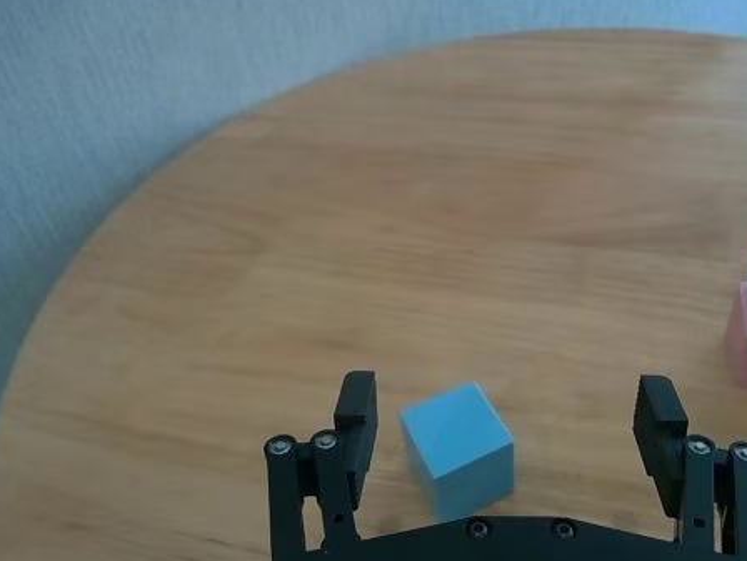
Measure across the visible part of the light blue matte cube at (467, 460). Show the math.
Real span ≈ 4.1 cm
Endpoints: (436, 396), (488, 504)
Apparent span = sqrt((488 - 436)^2 + (504 - 396)^2) = 120 px
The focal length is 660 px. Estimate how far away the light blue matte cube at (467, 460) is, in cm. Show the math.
Distance = focal length * real span / apparent span = 660 * 4.1 / 120 = 22.5 cm
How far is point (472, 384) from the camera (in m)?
0.235
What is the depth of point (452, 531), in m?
0.113
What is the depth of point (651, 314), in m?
0.300
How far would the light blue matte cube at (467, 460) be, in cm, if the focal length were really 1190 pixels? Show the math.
Distance = focal length * real span / apparent span = 1190 * 4.1 / 120 = 40.7 cm
